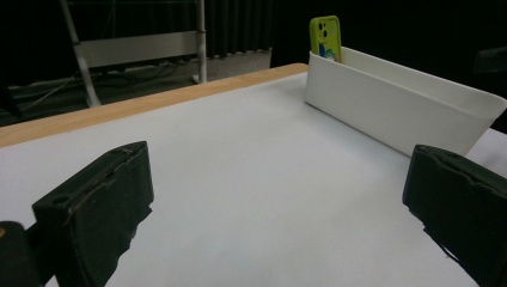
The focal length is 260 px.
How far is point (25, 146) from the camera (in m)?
0.334
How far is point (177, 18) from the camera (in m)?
2.081
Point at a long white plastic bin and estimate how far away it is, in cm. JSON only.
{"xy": [407, 107], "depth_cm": 35.6}
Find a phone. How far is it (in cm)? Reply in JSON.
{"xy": [324, 25], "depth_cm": 44.7}
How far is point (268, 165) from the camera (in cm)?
34.3
